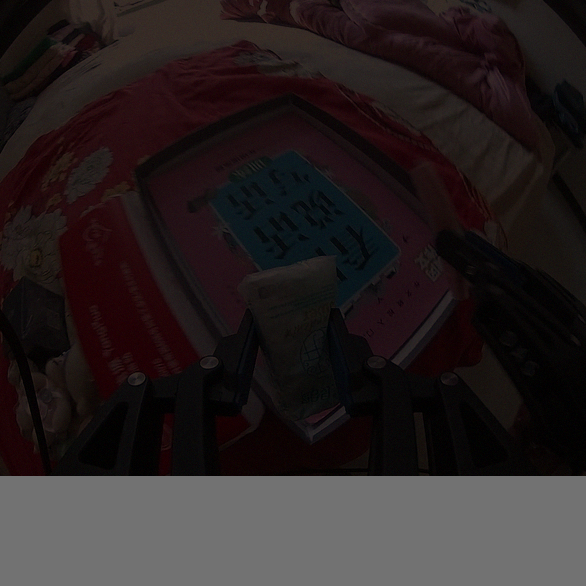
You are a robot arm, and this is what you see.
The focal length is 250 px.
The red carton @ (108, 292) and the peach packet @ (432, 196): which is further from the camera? The peach packet.
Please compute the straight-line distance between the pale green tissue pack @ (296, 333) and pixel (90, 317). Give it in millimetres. Approximately 120mm.
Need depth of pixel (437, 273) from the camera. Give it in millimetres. Approximately 205mm.
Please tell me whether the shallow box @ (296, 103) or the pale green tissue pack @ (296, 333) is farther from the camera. The shallow box.
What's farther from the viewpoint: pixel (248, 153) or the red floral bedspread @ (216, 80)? The red floral bedspread @ (216, 80).
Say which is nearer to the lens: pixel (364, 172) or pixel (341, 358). Pixel (341, 358).
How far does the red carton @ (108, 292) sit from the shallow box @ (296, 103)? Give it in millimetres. Approximately 300mm.
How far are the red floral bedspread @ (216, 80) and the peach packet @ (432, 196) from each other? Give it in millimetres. Approximately 382mm.
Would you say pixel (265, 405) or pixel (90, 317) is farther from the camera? Pixel (265, 405).
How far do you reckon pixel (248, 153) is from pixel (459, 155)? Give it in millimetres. Approximately 306mm.
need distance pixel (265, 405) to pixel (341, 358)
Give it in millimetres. Approximately 91mm.
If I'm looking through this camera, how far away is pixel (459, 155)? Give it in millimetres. Approximately 298mm.
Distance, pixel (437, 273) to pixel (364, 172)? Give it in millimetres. Approximately 134mm.
